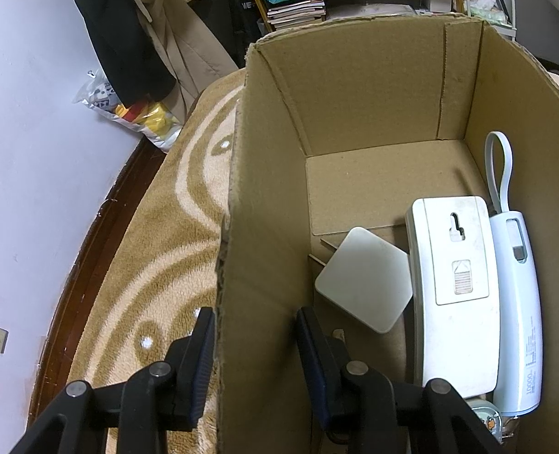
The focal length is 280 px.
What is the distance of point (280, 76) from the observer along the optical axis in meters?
0.15

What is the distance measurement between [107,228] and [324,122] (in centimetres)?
102.1

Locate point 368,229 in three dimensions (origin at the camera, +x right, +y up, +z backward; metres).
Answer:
(0.058, -0.001, -0.180)

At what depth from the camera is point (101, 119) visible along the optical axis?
2.809 ft

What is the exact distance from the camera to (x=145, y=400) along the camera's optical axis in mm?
56

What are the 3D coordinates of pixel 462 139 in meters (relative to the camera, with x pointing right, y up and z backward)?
(0.151, 0.073, -0.188)

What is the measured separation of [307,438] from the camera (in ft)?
0.38

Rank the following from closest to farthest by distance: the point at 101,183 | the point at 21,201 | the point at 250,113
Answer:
the point at 250,113 → the point at 21,201 → the point at 101,183

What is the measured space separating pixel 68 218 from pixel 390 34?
105.3cm

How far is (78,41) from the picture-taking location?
25.98 inches

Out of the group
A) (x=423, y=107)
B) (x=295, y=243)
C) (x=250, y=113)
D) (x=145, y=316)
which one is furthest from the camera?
(x=145, y=316)

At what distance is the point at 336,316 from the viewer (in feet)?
0.51

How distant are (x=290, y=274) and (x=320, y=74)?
4.66 inches

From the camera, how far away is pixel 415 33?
0.12 meters

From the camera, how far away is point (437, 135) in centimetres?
18.9

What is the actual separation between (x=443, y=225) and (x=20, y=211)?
1024mm

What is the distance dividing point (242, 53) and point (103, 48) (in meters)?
0.50

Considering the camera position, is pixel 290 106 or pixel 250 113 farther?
pixel 290 106

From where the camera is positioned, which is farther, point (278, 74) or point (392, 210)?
point (392, 210)

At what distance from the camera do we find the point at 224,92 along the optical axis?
0.38m

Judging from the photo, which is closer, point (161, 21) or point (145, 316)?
point (145, 316)

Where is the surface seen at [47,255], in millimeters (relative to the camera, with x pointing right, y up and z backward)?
(-785, -87, -721)

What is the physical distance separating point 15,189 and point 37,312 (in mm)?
427
